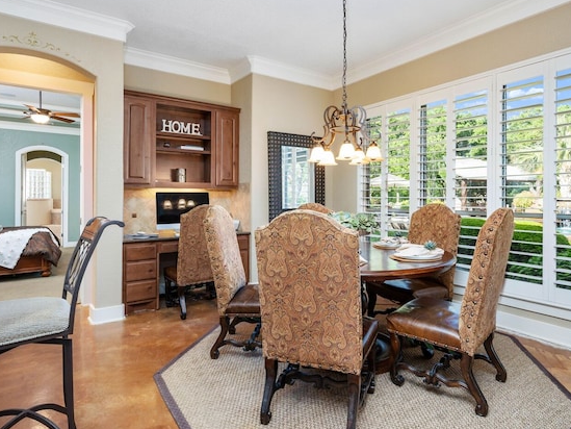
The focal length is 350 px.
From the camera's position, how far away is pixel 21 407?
2190mm

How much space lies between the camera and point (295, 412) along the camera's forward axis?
6.71 ft

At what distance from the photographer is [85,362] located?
2742 mm

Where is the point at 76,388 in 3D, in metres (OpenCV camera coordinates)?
(-1.31, 1.10, 2.35)

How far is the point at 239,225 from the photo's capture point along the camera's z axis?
475 centimetres

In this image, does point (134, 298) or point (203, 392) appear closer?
point (203, 392)

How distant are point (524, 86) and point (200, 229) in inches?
130

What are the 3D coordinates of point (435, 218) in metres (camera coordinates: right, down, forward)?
(1.40, 0.03, 3.25)

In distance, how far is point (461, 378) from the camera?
2.37 metres

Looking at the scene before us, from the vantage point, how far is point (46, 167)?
9938 millimetres

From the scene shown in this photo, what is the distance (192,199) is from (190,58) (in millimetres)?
1769

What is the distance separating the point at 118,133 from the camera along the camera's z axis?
364cm

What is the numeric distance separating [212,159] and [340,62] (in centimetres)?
207

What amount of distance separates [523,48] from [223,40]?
117 inches

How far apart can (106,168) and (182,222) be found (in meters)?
0.90

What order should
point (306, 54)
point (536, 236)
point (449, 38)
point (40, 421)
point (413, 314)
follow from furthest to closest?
1. point (306, 54)
2. point (449, 38)
3. point (536, 236)
4. point (413, 314)
5. point (40, 421)

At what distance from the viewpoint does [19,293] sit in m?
4.80

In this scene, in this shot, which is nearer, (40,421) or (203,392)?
(40,421)

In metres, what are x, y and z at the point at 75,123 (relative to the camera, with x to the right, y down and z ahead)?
(-4.32, -1.89, 7.47)

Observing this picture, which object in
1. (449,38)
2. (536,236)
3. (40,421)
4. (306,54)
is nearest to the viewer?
(40,421)

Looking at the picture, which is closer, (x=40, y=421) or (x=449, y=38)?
(x=40, y=421)

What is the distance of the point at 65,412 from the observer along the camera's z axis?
1718mm

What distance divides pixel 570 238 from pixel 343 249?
2272 millimetres
